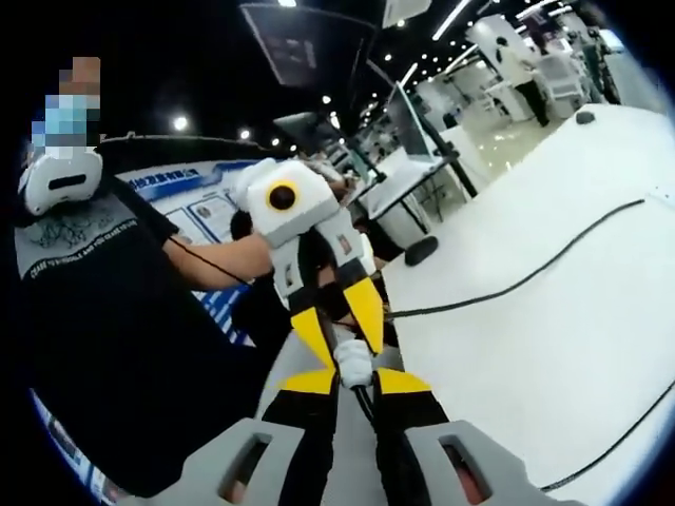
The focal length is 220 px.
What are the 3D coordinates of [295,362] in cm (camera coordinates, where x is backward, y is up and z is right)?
(-30.4, -15.1, -7.7)

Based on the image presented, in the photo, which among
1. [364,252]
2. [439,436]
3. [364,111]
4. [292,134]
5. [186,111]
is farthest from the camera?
[364,111]

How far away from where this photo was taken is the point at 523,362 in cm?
18.6

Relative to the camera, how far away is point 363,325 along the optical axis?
0.493ft

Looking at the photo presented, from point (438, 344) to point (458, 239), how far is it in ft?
0.895

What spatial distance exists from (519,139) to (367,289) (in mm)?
3548

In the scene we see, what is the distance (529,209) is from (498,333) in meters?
0.295

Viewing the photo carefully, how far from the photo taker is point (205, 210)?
1.674m

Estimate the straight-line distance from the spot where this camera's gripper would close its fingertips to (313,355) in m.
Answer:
0.226

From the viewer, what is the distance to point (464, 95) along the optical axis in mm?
3692

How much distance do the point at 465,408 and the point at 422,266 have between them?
35.4 centimetres

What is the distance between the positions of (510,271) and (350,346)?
0.328 m

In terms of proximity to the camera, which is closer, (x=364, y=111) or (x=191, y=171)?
(x=191, y=171)

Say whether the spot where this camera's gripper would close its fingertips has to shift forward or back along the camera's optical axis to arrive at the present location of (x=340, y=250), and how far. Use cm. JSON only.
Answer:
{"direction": "forward", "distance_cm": 6.0}

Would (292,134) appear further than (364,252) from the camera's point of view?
Yes

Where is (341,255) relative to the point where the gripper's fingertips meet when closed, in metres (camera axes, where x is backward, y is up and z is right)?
(-0.058, 0.067, -0.009)

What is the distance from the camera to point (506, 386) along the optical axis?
18.1cm

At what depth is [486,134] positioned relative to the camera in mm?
3090

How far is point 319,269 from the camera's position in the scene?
22.3 centimetres

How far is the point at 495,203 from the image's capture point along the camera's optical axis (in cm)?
45.9

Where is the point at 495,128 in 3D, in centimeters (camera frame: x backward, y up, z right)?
(-301.5, 257.2, 285.0)

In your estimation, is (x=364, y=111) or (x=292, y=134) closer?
(x=292, y=134)

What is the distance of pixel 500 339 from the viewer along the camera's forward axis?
0.236m

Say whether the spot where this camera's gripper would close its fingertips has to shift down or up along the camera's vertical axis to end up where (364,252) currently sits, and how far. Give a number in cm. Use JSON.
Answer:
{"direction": "up", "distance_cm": 6.9}

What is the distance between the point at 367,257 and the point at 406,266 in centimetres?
40.3

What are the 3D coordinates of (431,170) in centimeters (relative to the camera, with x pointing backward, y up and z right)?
(-52.0, 23.9, 22.2)

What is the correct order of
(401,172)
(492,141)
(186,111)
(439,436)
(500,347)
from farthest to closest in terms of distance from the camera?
1. (492,141)
2. (186,111)
3. (401,172)
4. (500,347)
5. (439,436)
